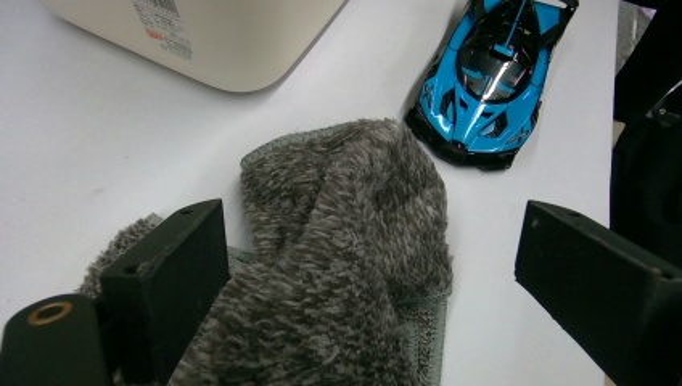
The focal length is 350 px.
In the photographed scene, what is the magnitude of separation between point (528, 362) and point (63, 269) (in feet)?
0.703

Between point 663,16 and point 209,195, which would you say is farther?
point 663,16

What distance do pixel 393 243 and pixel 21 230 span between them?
171 mm

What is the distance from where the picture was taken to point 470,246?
180mm

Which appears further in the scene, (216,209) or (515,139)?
(515,139)

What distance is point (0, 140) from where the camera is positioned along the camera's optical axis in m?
0.180

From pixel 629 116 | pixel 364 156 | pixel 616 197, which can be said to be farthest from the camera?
pixel 629 116

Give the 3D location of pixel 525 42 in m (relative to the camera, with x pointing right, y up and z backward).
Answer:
(0.112, 0.092, -0.212)

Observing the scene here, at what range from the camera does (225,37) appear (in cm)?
15.8

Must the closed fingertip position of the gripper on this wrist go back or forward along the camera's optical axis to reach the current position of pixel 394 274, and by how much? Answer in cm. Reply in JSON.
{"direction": "forward", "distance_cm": 2.9}

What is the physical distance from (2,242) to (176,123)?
0.310ft

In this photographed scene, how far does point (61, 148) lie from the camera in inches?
7.12

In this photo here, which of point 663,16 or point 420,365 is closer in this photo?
point 420,365

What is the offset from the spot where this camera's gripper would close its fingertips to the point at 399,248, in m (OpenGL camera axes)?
(0.015, -0.015, -0.031)

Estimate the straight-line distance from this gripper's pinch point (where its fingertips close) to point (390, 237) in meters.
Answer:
0.037

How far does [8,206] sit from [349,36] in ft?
0.703

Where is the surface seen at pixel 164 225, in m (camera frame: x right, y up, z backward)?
(-0.040, -0.007, -0.079)

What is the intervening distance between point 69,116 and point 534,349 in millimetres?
267

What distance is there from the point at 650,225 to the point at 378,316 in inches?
10.65

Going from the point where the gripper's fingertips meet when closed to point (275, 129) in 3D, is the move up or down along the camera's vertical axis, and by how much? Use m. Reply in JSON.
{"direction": "up", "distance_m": 0.044}

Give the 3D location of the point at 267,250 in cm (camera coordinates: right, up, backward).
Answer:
(-3.0, -2.3, -14.4)

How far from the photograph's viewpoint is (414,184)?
0.484 ft

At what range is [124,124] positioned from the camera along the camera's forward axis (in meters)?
0.191

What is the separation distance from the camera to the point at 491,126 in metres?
0.192

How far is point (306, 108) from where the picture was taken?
20.9 centimetres

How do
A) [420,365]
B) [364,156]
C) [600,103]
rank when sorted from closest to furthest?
[364,156] < [420,365] < [600,103]

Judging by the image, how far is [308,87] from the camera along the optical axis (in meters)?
0.217
